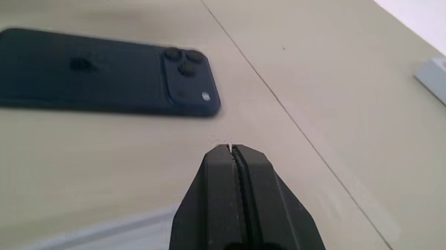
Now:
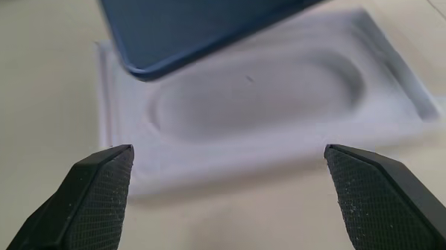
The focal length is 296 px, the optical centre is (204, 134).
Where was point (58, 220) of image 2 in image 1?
on the gripper
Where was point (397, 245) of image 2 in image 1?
on the gripper
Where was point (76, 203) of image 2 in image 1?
on the gripper
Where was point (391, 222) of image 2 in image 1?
on the gripper
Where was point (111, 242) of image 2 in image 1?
on the gripper
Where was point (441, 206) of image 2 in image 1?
on the gripper
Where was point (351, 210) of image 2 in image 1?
on the gripper
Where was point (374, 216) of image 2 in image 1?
on the gripper
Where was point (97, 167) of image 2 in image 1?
on the gripper
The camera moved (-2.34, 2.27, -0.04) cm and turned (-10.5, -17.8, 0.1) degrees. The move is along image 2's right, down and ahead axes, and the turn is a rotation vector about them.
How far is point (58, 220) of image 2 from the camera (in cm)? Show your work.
Same point in image 1: it moves with the camera, so can't triangulate
Depth: about 5.9 cm
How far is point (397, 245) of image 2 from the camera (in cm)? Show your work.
Same point in image 1: it moves with the camera, so can't triangulate
Depth: about 6.5 cm
